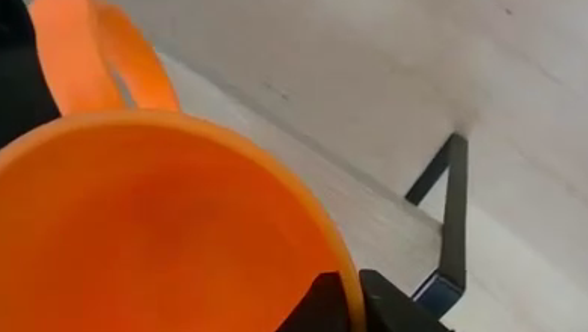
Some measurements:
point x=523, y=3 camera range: 28.9 cm
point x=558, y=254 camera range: 33.1 cm
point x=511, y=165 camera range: 32.1 cm
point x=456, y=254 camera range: 18.3 cm
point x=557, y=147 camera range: 30.8 cm
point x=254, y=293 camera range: 13.1 cm
